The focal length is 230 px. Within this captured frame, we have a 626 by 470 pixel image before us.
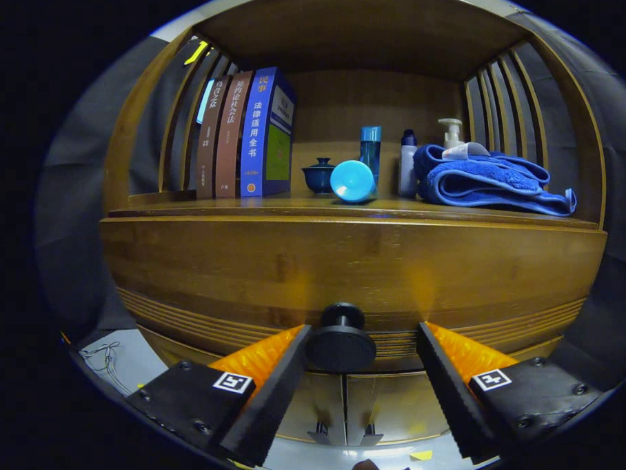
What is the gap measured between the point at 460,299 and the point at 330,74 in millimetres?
580

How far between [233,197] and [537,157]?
0.439 m

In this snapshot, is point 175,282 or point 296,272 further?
point 175,282

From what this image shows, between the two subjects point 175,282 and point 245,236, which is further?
point 175,282

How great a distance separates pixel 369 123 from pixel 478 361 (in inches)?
19.78

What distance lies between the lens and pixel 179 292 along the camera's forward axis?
0.559 feet

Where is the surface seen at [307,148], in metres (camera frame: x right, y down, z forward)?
(-0.019, -0.214, 0.461)

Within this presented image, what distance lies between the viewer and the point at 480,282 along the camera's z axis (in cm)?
12.3

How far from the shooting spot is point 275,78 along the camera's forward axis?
0.288 m

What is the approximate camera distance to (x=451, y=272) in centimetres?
12.6

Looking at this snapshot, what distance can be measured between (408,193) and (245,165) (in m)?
0.273

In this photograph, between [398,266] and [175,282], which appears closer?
[398,266]

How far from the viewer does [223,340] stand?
0.172m

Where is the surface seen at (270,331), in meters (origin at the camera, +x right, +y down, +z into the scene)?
(-0.037, 0.084, 0.159)

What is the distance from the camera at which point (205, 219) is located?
0.149m

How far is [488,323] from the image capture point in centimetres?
12.7

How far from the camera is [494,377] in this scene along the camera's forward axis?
47 mm

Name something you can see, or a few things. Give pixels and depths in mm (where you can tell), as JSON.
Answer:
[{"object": "round blue lid", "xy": [352, 181], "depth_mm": 162}, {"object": "drawer", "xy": [351, 271], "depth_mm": 138}, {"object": "knob", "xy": [340, 341], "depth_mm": 115}, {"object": "countertop", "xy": [303, 206]}, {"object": "folded towel", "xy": [489, 181], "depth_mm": 154}, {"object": "lidded cup", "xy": [320, 176], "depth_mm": 365}]
